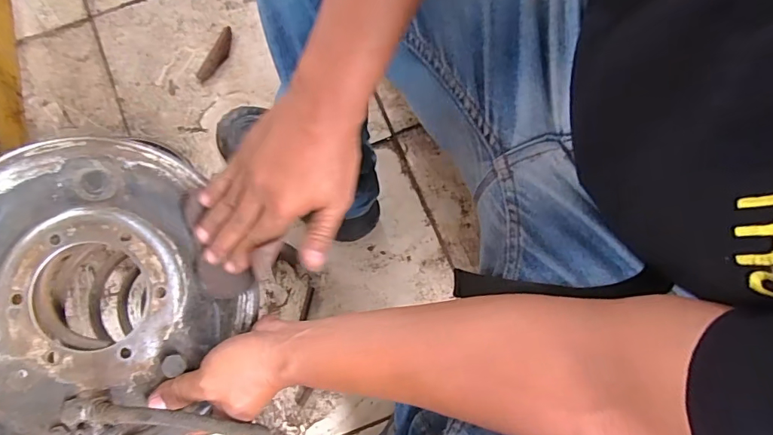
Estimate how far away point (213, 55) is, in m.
0.766
